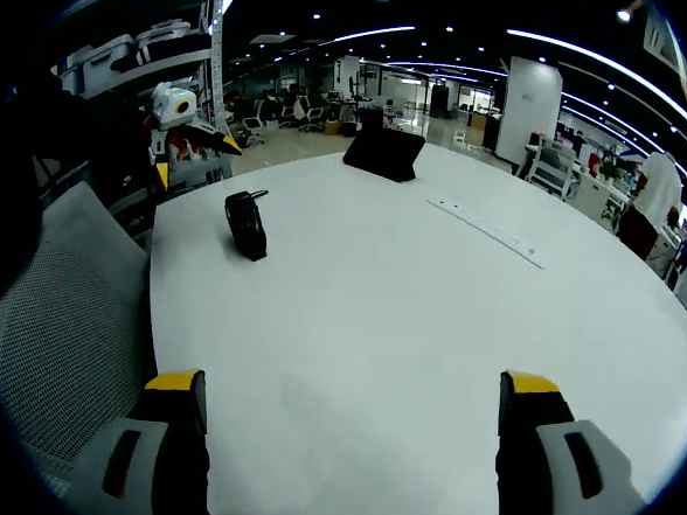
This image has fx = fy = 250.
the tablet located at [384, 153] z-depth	64.7 cm
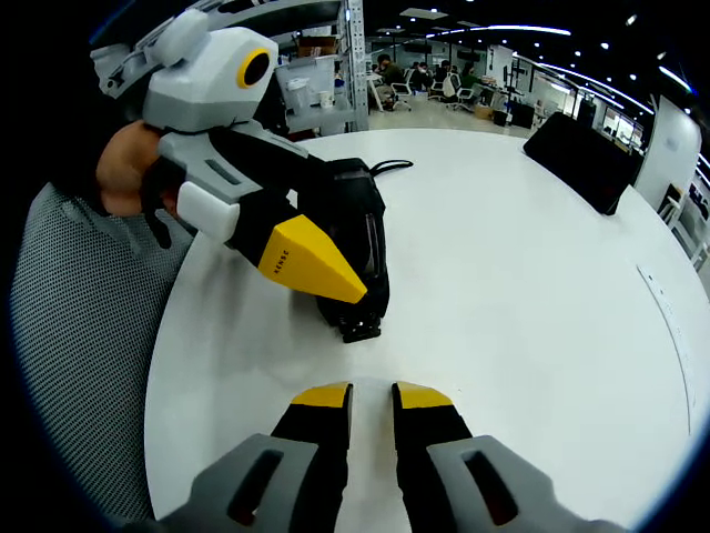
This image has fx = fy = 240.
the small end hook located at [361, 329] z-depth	14.1 cm
